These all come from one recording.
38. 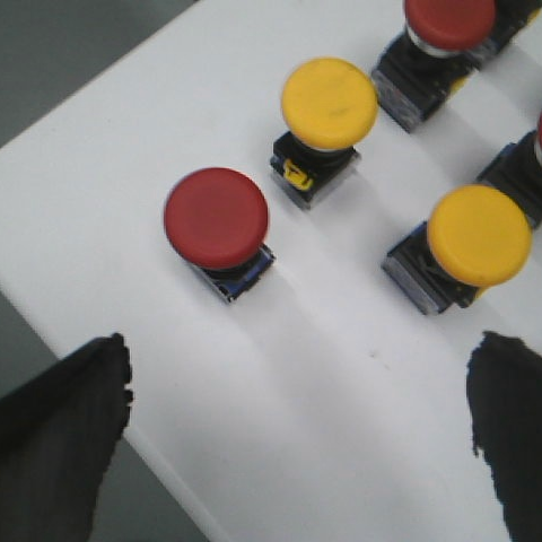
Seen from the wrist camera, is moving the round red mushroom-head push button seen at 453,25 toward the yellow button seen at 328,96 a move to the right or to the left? Left
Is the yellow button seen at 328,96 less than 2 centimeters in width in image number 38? No
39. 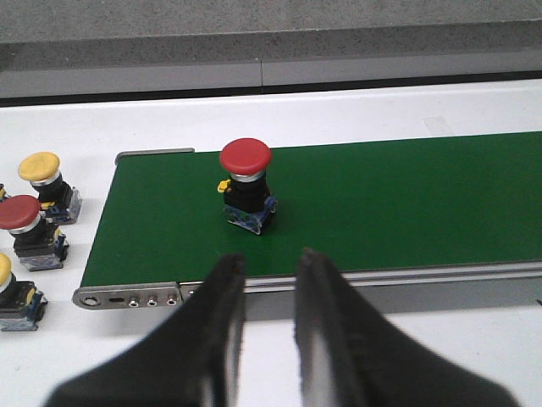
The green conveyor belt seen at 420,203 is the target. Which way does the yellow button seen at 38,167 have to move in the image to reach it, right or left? Right
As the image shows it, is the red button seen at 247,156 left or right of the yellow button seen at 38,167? Right
